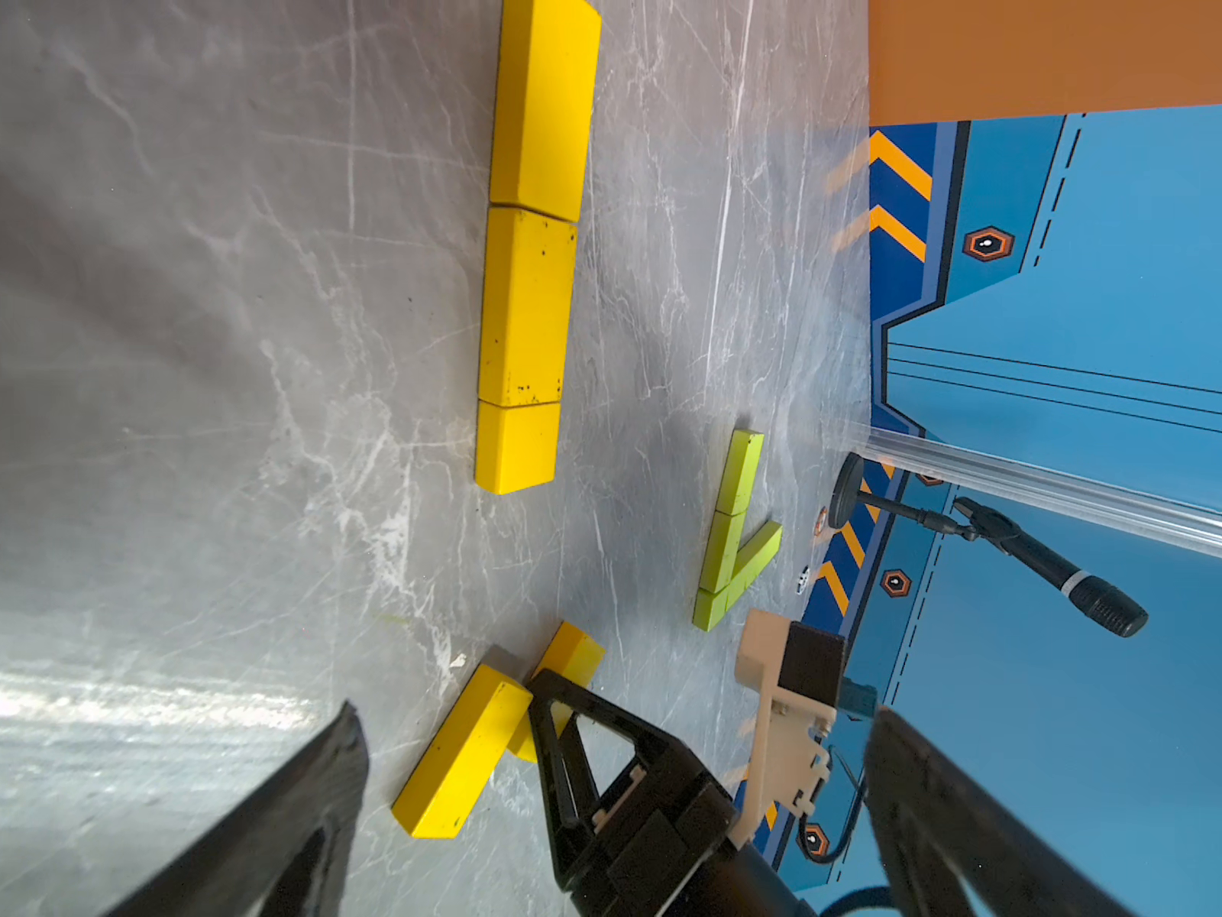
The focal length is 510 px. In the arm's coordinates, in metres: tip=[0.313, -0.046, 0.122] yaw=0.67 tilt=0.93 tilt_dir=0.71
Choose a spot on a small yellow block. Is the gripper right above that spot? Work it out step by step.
Small yellow block: pixel (517, 431)
Going straight down, the gripper lands at: (331, 536)
Gap right in the picture: about 0.062 m
Gap up in the picture: about 0.014 m
Picture right, in the arm's axes = (cos(yaw), sin(yaw)) = (cos(0.67), sin(0.67)) = (0.784, 0.621)
Picture up, in the arm's axes = (-sin(yaw), cos(yaw)) = (-0.621, 0.784)
Move = gap right * picture right + gap up * picture up = 0.062 * (0.784, 0.621) + 0.014 * (-0.621, 0.784) = (0.040, 0.049) m
Target = tip + move = (0.313, -0.046) + (0.040, 0.049) = (0.353, 0.003) m
Length of the move = sqrt(0.040^2 + 0.049^2) = 0.063 m
Lined up (within 0.02 m)? 0.063 >= 0.02, so no
